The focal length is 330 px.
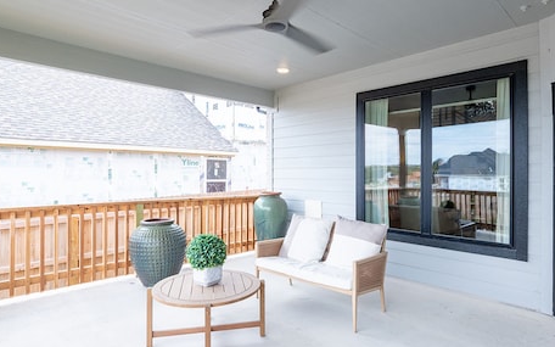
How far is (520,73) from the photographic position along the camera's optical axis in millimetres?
3421

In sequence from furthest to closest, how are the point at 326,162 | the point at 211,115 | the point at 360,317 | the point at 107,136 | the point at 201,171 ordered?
the point at 211,115 → the point at 201,171 → the point at 107,136 → the point at 326,162 → the point at 360,317

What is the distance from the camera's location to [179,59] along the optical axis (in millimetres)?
4437

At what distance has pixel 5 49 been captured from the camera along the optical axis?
3507 millimetres

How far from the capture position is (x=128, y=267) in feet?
15.0

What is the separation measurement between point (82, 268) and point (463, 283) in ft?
15.2

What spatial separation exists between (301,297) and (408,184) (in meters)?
2.06

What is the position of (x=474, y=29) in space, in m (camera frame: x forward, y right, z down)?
(3.48, 2.09, -1.52)

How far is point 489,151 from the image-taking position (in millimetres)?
3730

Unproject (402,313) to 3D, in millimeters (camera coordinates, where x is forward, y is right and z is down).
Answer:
(3243, 1236, 1385)

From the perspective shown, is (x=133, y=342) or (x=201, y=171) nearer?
(x=133, y=342)

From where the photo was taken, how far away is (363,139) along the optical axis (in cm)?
484

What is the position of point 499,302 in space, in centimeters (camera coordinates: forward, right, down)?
(350, 239, 139)

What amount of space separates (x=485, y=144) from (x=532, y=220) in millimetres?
952

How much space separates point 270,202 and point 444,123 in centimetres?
280

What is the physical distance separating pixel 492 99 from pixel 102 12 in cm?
417

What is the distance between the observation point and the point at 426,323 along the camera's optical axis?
119 inches

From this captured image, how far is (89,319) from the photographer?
10.3ft

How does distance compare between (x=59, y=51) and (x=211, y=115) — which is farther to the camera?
(x=211, y=115)

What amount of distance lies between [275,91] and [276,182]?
1.68m

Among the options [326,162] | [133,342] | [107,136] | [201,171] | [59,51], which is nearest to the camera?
[133,342]

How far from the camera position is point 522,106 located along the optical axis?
11.2ft

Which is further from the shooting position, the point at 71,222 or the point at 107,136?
the point at 107,136
